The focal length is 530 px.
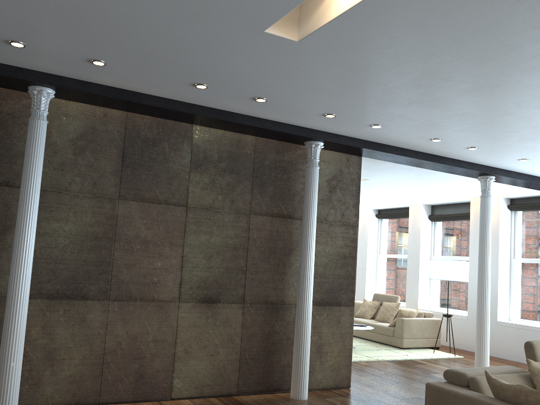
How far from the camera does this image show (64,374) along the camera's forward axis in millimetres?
4918

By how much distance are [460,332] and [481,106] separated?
6.96 meters

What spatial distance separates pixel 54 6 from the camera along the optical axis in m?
3.34

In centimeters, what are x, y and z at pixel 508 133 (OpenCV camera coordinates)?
(253, -73, 557)

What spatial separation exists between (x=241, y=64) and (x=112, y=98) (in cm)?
148

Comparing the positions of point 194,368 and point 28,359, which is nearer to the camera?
point 28,359

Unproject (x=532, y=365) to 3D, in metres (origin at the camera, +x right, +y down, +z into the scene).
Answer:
(2.18, 1.36, 4.37)

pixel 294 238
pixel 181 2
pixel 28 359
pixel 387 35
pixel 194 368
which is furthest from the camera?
pixel 294 238

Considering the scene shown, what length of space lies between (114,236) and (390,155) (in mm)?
3445

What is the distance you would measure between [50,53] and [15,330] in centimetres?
233

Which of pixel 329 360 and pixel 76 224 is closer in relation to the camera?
pixel 76 224

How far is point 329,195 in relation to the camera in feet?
21.3

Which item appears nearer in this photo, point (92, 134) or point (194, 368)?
point (92, 134)

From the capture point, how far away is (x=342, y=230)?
655 cm

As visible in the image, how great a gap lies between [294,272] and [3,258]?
121 inches

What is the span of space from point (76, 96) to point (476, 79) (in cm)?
351

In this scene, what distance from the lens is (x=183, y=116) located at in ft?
17.6

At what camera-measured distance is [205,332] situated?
560cm

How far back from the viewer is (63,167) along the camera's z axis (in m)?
5.04

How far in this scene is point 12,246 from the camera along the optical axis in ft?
15.7

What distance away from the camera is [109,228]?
5.20 metres

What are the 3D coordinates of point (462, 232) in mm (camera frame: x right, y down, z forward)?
(4099, 631, 11186)

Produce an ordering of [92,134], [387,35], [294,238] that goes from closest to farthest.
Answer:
[387,35]
[92,134]
[294,238]
